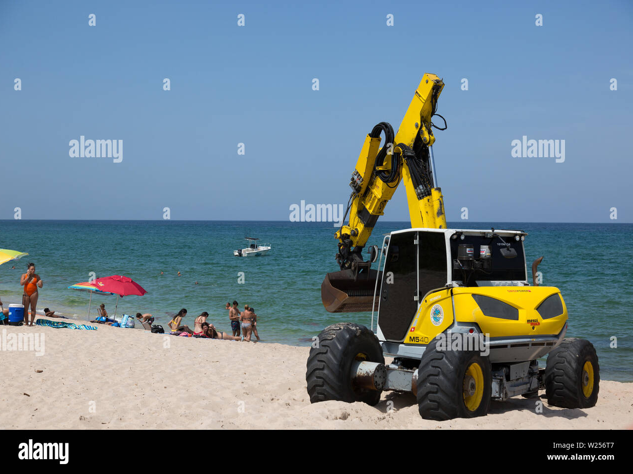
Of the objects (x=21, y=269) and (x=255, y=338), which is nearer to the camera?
(x=255, y=338)

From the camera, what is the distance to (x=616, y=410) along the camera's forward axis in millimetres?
8729

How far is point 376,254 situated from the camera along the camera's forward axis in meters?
7.79

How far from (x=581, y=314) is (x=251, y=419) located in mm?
19270

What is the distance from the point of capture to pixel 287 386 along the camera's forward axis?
10109 mm

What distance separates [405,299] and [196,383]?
4636 mm

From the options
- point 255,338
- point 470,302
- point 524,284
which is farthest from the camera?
point 255,338

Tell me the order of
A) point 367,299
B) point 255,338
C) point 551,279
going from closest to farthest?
point 367,299 → point 255,338 → point 551,279

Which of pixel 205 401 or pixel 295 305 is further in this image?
pixel 295 305

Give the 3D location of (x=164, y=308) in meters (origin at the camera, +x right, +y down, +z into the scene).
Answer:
(-7.28, 3.40, 25.78)

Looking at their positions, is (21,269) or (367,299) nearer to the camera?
(367,299)

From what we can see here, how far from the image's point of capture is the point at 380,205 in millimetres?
9813

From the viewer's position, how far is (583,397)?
849 centimetres

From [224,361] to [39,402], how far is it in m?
4.94

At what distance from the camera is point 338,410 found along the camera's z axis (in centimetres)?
702

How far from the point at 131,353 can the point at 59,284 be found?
2376cm

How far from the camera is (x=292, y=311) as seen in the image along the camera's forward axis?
2519 centimetres

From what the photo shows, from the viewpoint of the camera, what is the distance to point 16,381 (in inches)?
368

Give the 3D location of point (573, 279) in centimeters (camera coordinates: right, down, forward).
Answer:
(1683, 278, 3535)

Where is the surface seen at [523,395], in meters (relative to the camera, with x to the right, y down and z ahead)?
(3.35, 2.57, 8.77)

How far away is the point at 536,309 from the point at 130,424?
5710mm

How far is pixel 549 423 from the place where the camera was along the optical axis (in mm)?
6677

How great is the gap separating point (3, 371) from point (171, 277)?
29227 mm
